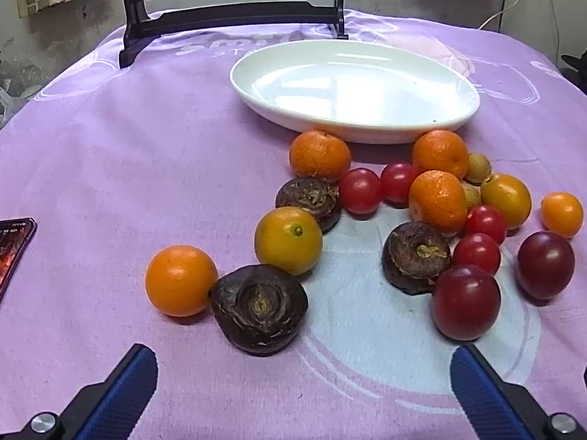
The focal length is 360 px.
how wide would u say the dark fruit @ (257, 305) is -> 4.4 centimetres
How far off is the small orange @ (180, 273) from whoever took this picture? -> 16.8 centimetres
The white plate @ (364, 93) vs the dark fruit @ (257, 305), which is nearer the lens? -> the dark fruit
